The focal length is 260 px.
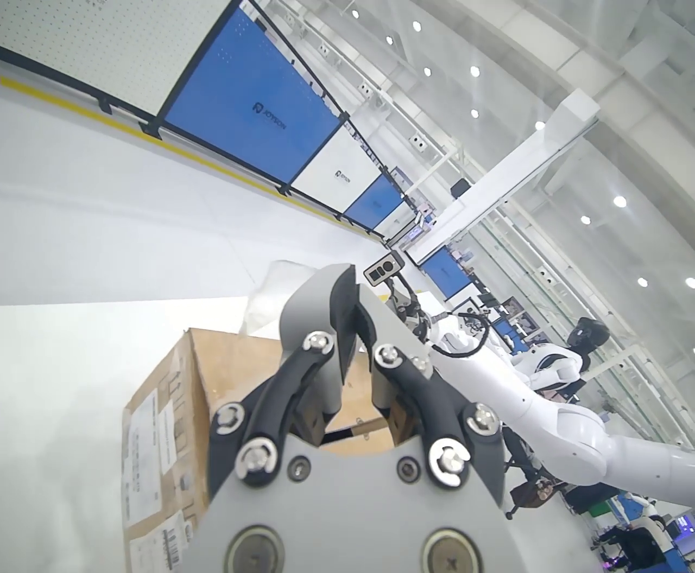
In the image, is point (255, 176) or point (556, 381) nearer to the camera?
point (556, 381)

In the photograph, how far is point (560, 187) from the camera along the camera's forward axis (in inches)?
263.19

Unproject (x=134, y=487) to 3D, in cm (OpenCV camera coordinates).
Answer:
(-19.1, 17.5, 20.8)

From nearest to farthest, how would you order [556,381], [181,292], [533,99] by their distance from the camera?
1. [181,292]
2. [556,381]
3. [533,99]

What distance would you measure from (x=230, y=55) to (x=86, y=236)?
5.405 ft

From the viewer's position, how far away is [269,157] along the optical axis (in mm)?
2728

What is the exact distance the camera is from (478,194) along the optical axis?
669.8 cm

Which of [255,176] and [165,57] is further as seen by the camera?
[255,176]

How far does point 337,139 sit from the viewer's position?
304.7 centimetres

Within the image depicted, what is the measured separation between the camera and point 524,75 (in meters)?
5.92

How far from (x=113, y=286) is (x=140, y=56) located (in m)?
1.57

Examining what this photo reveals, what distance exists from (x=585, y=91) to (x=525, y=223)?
3.29 m

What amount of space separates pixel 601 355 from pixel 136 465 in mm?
8458

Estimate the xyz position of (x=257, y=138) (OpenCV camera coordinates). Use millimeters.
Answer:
(-939, -1433, 2452)

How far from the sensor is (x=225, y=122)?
2155 millimetres

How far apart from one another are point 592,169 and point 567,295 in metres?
3.27

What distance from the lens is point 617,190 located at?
224.51 inches

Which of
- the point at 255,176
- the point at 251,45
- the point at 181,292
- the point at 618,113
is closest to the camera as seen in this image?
the point at 181,292

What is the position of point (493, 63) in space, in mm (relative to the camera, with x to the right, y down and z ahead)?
(3516, -5676, 6174)

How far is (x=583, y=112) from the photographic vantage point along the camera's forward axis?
5378 millimetres

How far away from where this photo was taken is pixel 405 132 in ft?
22.13

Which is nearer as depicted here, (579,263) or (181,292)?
(181,292)

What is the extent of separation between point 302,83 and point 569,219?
7.59 metres
